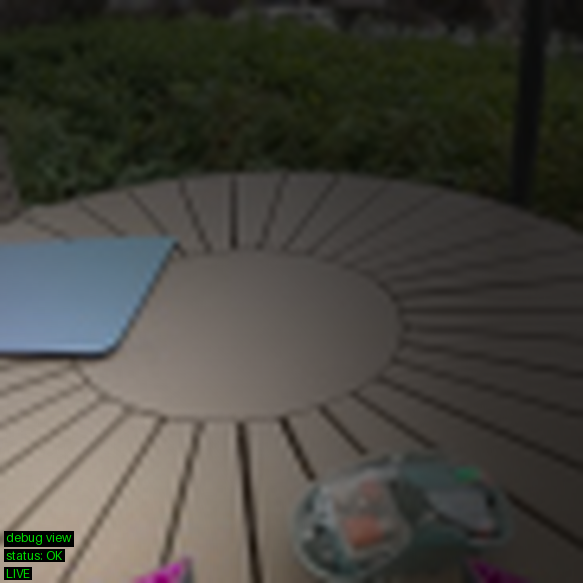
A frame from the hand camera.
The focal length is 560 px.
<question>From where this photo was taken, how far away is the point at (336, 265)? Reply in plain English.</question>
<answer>The camera is 48.7 cm from the point at (336, 265).</answer>
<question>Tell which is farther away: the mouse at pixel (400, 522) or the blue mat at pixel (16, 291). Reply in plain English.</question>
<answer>It would be the blue mat.</answer>
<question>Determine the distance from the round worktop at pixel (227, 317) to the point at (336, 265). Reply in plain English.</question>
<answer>About 12.3 cm, straight-line.</answer>
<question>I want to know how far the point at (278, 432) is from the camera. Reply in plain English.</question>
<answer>I'd estimate 29.7 cm.</answer>
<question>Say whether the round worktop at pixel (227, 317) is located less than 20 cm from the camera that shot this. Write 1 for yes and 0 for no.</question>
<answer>0</answer>
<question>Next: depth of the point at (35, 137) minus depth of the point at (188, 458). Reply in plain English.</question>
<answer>Roughly 202.4 cm farther from the camera.</answer>
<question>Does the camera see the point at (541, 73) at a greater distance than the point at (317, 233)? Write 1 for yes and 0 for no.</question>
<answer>1</answer>
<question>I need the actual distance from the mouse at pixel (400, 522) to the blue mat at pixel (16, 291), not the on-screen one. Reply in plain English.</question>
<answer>About 38.7 cm apart.</answer>
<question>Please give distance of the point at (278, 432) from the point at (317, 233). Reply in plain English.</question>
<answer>Around 29.4 cm, point to point.</answer>
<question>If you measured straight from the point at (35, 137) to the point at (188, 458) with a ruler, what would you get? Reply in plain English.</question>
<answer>About 244.9 cm, straight-line.</answer>
